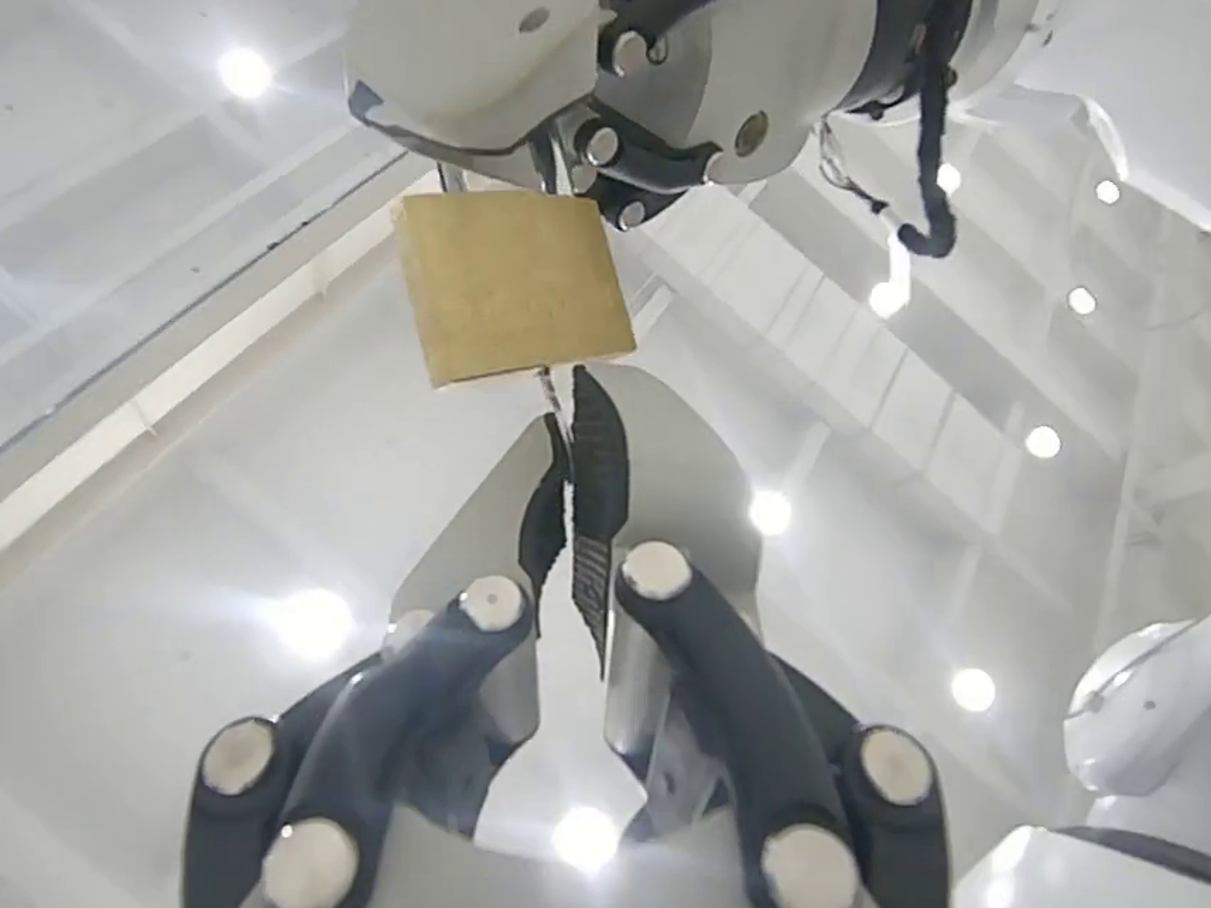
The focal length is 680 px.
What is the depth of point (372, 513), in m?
2.891
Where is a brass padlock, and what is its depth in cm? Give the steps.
Pixel: (509, 284)
Edges: (408, 293), (612, 259)
Size in pixels = sqrt((612 - 408)**2 + (293 - 259)**2) = 207 px
Real size ~ 4.5 cm
Depth = focal length * real size / size in pixels = 680 * 4.5 / 207 = 14.8 cm
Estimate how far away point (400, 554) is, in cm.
286.0
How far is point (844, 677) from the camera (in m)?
3.204
